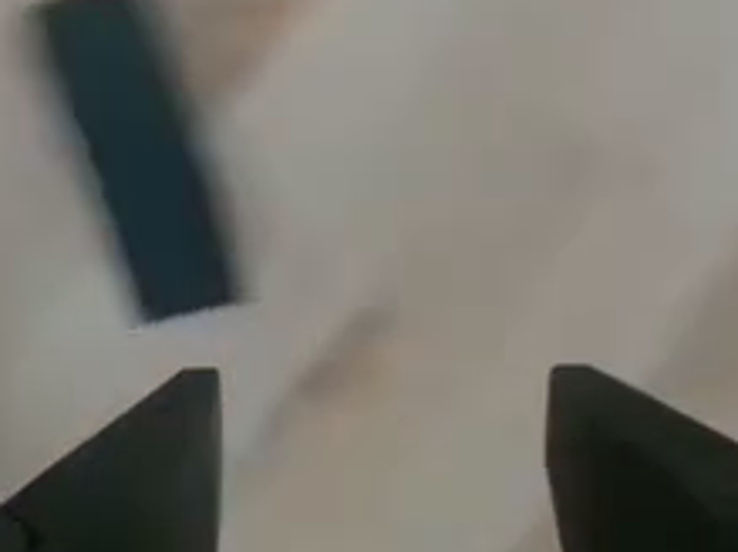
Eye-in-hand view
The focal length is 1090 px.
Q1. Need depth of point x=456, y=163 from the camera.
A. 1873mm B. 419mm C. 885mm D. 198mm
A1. D.

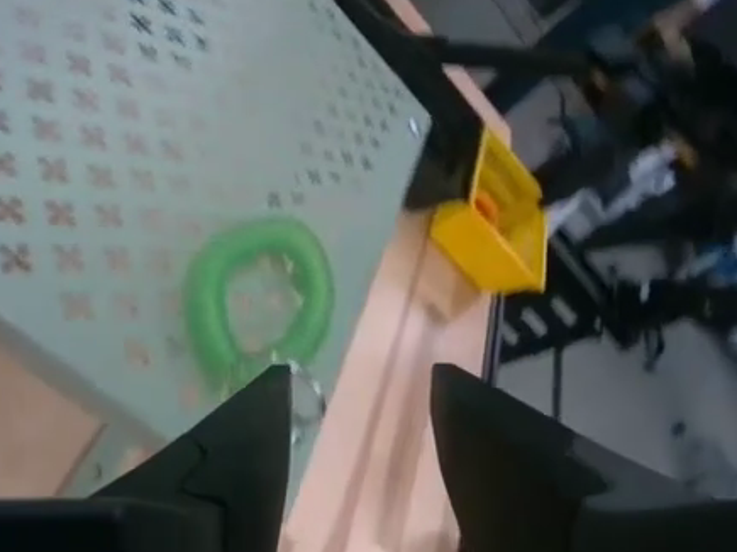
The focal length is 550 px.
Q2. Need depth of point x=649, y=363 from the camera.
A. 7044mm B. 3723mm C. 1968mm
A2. B.

